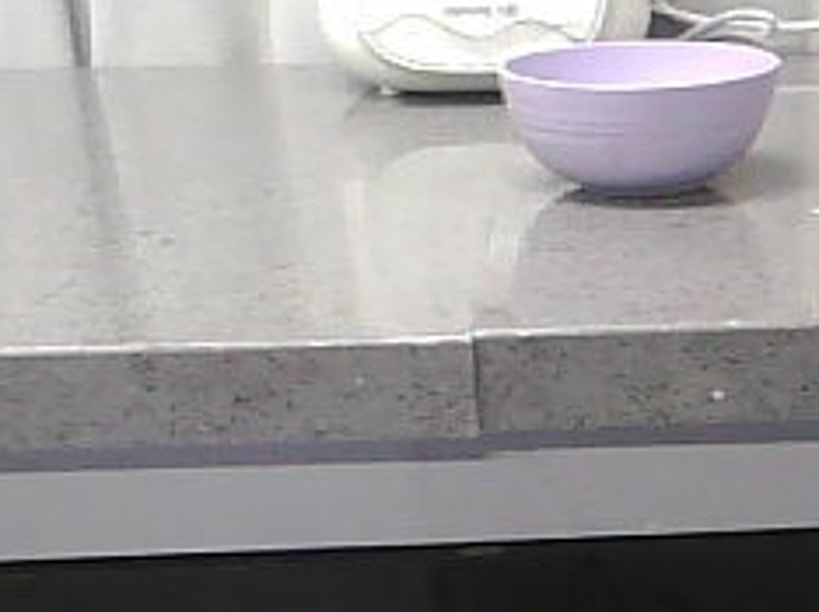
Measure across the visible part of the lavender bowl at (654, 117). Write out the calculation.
Real span ≈ 11.5 cm
Edges: (512, 117), (764, 117)
Apparent span = 764 − 512 = 252 px
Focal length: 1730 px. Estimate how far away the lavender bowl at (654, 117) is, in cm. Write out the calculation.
Distance = focal length × real span / apparent span = 1730 × 11.5 / 252 = 78.9 cm
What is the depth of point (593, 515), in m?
0.67
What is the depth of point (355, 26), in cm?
102.5
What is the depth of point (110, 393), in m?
0.63
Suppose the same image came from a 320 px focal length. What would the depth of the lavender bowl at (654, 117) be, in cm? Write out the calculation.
Distance = focal length × real span / apparent span = 320 × 11.5 / 252 = 14.6 cm
